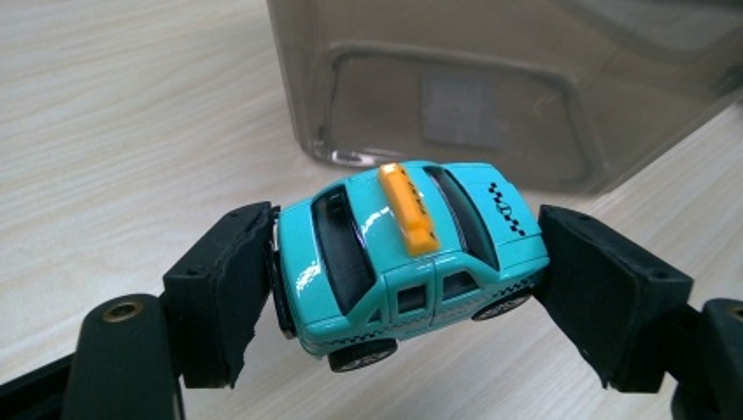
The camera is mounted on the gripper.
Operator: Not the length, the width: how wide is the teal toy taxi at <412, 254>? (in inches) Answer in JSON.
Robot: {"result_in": 1.6}
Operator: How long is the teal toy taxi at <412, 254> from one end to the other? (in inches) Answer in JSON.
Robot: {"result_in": 2.5}
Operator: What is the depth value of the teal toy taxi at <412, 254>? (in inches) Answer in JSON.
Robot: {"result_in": 3.1}
